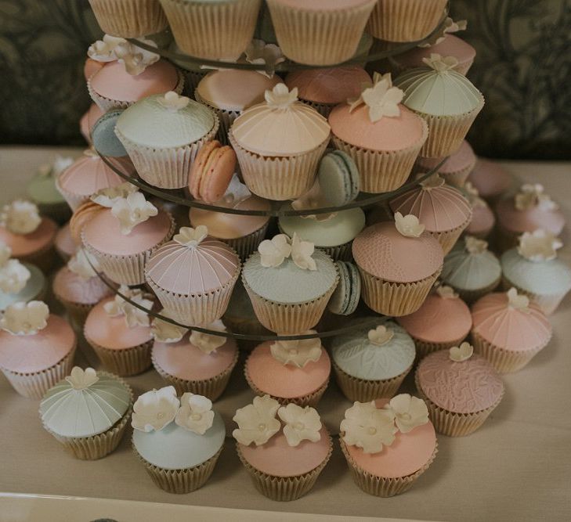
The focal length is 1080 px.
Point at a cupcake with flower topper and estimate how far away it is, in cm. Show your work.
Location: (378, 135)
Edges: (375, 73), (389, 190)
Span in the image = sqrt((389 - 375)**2 + (190 - 73)**2) = 118 px
True span ~ 8.2 cm
Depth = focal length * true span / span in the image = 1080 * 8.2 / 118 = 75.1 cm
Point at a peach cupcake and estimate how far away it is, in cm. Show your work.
Location: (281, 447)
Edges: (253, 401), (308, 491)
Span in the image = sqrt((308 - 253)**2 + (491 - 401)**2) = 105 px
True span ~ 7.7 cm
Depth = focal length * true span / span in the image = 1080 * 7.7 / 105 = 79.2 cm
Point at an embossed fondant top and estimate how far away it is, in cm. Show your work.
Location: (459, 382)
Edges: (417, 372), (503, 393)
Span in the image = sqrt((503 - 417)**2 + (393 - 372)**2) = 89 px
True span ~ 6.9 cm
Depth = focal length * true span / span in the image = 1080 * 6.9 / 89 = 83.7 cm
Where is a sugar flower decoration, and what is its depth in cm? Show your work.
Location: (297, 351)
Edges: (271, 353), (321, 348)
Span in the image = sqrt((321 - 271)**2 + (353 - 348)**2) = 50 px
True span ~ 3.8 cm
Depth = focal length * true span / span in the image = 1080 * 3.8 / 50 = 82.1 cm
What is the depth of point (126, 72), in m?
0.792
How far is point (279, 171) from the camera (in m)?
0.738
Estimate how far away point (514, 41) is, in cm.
104.8
